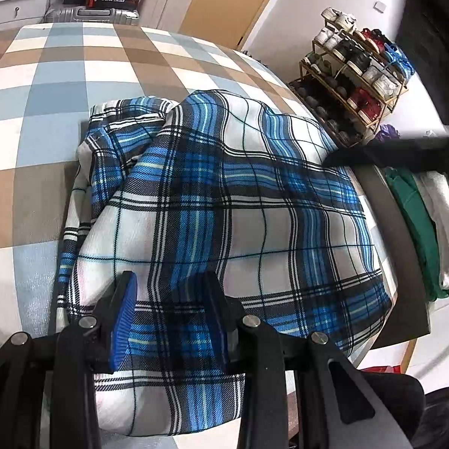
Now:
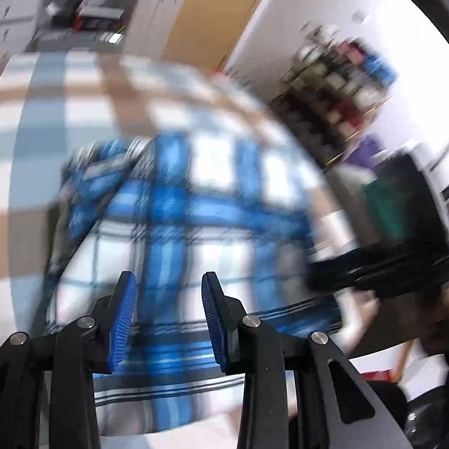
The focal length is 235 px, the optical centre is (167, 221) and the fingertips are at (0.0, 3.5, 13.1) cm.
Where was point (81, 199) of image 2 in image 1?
[103, 158]
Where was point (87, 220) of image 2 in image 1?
[109, 184]
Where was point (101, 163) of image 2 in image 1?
[126, 122]
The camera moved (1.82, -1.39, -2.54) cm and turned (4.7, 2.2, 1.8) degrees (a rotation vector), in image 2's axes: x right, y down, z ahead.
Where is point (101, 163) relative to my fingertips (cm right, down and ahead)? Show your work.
Same point in image 1: (126, 122)
Lens distortion: too large to triangulate
Estimated depth ≈ 21.1 cm
Right of the camera ≈ -6.2 cm
Down from the camera ≈ -5.5 cm
From the fingertips = (right, down, depth) - fingertips = (-6.2, -5.5, 21.1) - (0.0, 3.5, 13.1) = (-6.2, -9.0, 8.0) cm
Is that point where the fingertips would close? no
